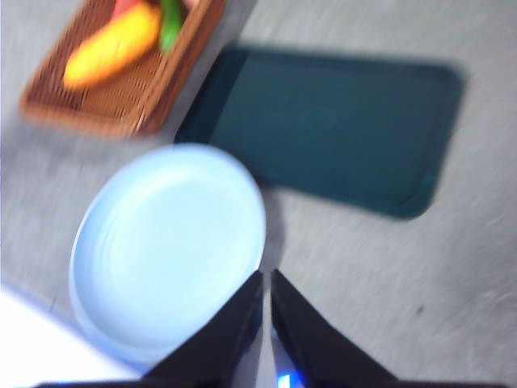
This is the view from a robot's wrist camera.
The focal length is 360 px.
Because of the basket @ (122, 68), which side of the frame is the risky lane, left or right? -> left
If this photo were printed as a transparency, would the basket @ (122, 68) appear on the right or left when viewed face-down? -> right
